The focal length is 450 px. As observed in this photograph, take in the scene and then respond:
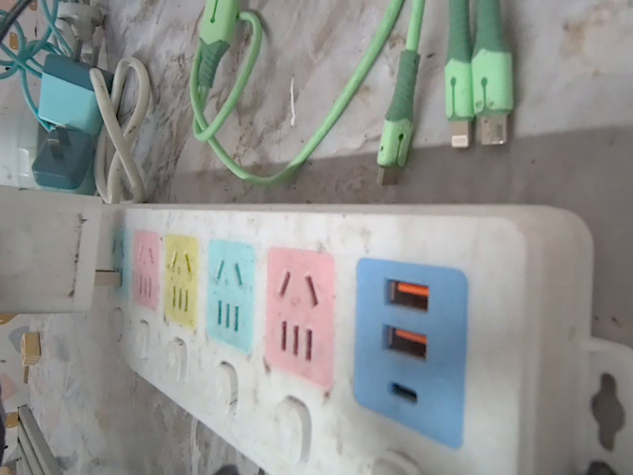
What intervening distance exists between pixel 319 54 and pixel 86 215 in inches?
5.76

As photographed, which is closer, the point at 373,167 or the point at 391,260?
the point at 391,260

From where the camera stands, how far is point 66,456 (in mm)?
522

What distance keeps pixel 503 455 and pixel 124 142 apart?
0.983 feet

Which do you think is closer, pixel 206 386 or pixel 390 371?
pixel 390 371

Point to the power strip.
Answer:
(517, 265)

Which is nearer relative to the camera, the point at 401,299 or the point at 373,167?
the point at 401,299

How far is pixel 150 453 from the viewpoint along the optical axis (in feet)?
1.06

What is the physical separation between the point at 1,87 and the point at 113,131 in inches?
21.04

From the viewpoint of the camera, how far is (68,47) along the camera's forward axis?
397 mm

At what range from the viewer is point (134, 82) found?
0.35 m

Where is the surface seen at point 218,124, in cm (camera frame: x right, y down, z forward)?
(-4.4, -5.1, 23.1)

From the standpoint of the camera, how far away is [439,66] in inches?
5.00

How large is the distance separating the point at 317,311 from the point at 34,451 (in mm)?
683

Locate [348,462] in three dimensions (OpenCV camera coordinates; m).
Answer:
(0.008, 0.047, 0.102)

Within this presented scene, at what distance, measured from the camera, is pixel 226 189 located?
238 mm

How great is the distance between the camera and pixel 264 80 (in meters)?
0.21

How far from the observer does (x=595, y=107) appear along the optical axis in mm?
91

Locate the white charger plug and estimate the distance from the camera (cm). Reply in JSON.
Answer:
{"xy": [16, 255], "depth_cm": 23.9}
